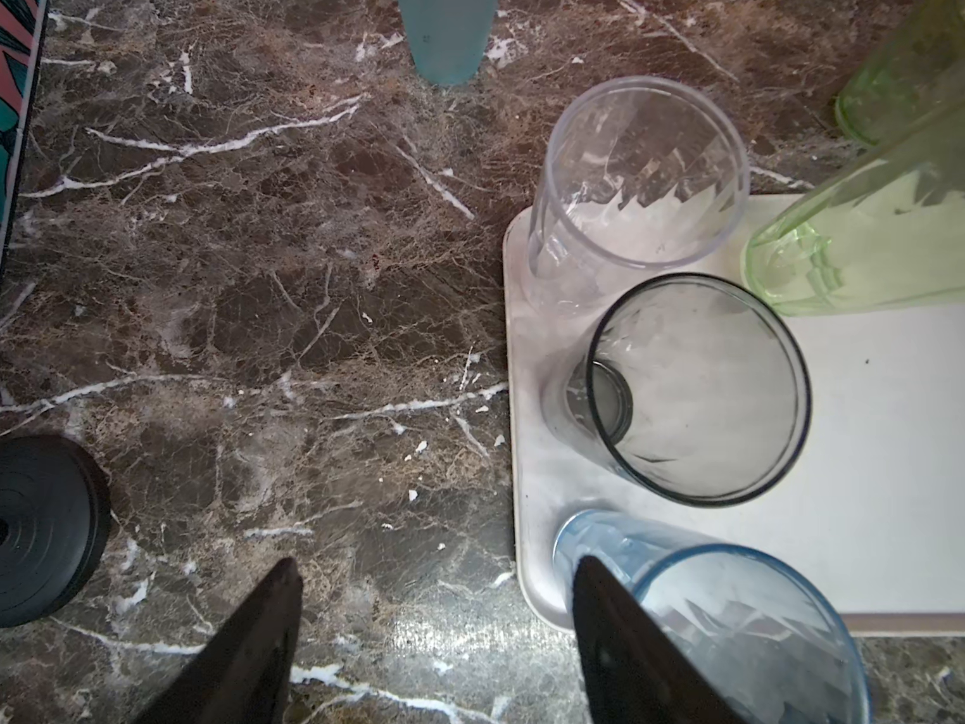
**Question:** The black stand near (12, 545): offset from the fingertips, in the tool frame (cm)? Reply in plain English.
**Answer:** In the end effector's frame, the offset from the fingertips to the black stand near (12, 545) is 27.1cm left, 14.8cm down and 12.6cm forward.

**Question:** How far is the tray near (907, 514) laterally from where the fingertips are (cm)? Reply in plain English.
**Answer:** Close to 30.8cm right.

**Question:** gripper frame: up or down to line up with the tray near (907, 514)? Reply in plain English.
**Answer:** In the tool frame, the vertical direction toward the tray near (907, 514) is down.

